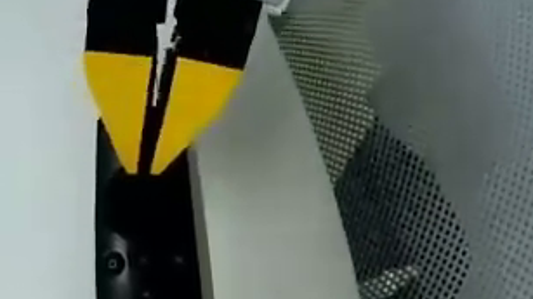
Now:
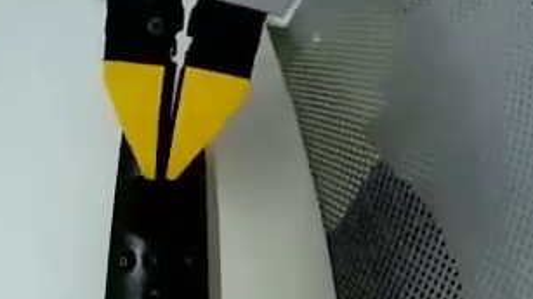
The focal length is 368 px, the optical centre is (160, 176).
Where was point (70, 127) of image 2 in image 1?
[57, 120]
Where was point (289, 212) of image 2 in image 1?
[292, 193]
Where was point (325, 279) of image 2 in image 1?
[333, 258]
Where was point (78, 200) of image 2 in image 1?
[75, 198]
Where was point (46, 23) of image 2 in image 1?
[19, 10]
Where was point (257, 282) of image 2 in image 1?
[267, 267]
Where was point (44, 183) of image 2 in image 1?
[37, 183]
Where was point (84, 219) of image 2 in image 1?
[83, 218]
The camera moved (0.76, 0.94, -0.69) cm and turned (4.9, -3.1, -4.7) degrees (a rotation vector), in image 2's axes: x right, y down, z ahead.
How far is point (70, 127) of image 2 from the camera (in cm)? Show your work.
In image 1: (57, 120)
Lens distortion: small
Corrected for the turn = (57, 120) rotated by (-4.9, 3.1, 4.7) degrees = (83, 145)
Disparity in y = 145 − 127 = 18 px
Pixels from centre = 145 − 176 = -31 px
Depth = (focal length × move down − pixels from centre × move ahead) ÷ disparity = (368 × 0.94 − (-31) × (-0.69)) ÷ 18 = (345.92 − 21.39) ÷ 18 = 324.53 ÷ 18 = 18.0 cm
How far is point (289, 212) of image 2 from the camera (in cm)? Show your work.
In image 1: (292, 193)
Lens distortion: too large to triangulate
Depth by eye ≈ 15.7 cm
